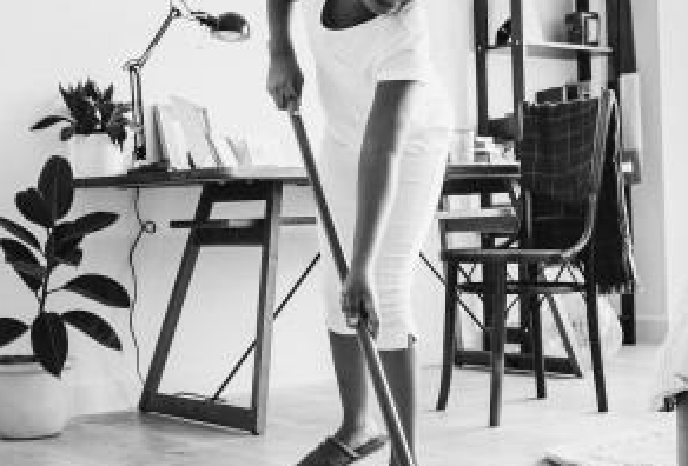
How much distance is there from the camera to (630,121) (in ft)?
15.4

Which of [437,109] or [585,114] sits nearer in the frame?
[437,109]

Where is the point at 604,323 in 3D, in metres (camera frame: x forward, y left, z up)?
(4.19, -0.91, -0.32)

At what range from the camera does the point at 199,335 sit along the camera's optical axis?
12.4 feet

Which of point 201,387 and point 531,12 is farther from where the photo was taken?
point 531,12

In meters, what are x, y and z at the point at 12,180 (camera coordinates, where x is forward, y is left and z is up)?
(3.45, 0.95, 0.15)

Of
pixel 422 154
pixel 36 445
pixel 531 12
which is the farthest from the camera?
pixel 531 12

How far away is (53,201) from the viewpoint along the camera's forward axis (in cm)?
319

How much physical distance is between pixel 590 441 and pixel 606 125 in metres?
0.89

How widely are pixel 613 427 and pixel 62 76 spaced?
1.85 m

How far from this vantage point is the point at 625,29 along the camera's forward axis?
4799mm

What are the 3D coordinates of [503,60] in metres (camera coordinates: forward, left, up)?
(4.69, -0.62, 0.67)

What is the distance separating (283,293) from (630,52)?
180 cm

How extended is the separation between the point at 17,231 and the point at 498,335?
1.29 metres

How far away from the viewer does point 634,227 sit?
16.0 feet

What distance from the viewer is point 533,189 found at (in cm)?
344

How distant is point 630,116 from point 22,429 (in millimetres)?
2688

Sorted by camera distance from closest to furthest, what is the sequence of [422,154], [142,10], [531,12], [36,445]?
[422,154] → [36,445] → [142,10] → [531,12]

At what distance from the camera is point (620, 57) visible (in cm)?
479

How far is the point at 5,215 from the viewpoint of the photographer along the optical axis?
11.2 ft

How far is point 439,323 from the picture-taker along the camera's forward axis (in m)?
4.47

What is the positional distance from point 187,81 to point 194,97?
6cm

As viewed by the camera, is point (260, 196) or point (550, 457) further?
point (260, 196)
